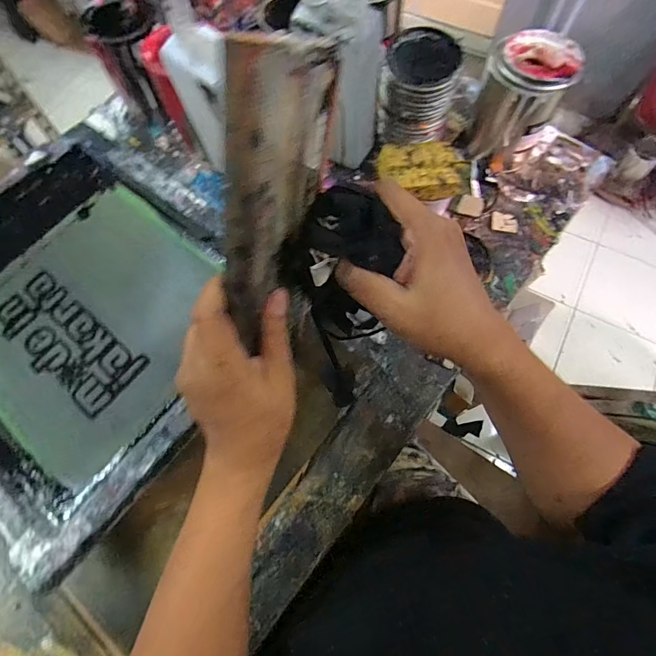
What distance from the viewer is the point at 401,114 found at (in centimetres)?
53.3

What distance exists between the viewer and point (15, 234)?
620 millimetres

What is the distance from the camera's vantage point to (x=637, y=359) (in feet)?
4.317

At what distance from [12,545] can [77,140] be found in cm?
57.5

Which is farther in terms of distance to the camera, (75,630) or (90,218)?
(90,218)

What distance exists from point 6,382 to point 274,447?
0.406 meters

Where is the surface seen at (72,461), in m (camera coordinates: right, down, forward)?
(-0.286, 0.149, 0.456)

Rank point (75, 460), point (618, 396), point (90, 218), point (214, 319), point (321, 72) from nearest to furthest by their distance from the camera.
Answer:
point (321, 72), point (214, 319), point (75, 460), point (90, 218), point (618, 396)

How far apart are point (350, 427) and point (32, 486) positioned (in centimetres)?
35.3

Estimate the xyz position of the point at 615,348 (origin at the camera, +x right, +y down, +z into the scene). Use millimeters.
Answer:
(982, 70, 1326)

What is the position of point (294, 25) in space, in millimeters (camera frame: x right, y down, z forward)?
(-38, -352, 451)

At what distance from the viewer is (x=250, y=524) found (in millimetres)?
308

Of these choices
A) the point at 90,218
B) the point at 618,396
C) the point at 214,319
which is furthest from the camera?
the point at 618,396

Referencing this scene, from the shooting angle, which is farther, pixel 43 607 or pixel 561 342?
pixel 561 342

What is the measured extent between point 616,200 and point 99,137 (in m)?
1.769

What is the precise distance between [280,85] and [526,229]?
49.0 cm

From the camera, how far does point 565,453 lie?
29.3 centimetres

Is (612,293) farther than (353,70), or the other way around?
(612,293)

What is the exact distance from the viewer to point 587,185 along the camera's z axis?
23.36 inches

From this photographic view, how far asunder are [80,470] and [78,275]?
26.2 centimetres

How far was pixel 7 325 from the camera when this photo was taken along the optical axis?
1.758 ft

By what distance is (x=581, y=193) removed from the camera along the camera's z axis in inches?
23.21

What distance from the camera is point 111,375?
1.605 ft
